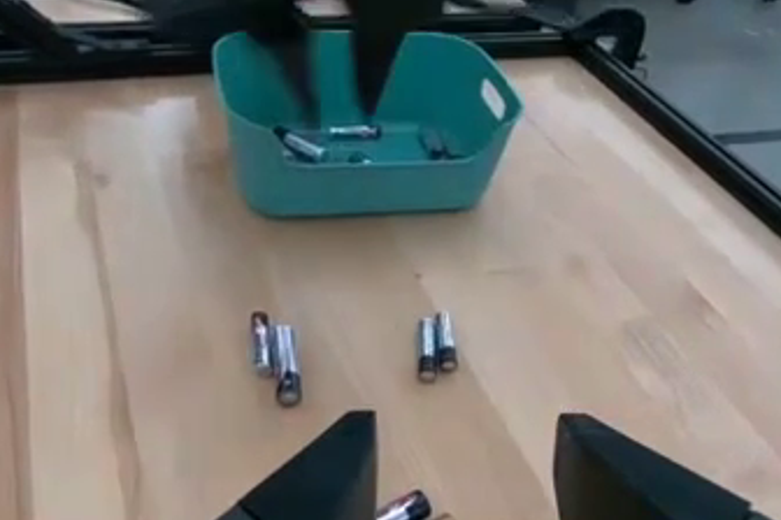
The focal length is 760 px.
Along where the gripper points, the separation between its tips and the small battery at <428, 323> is 12.5 in.
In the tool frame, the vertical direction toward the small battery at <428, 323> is down.
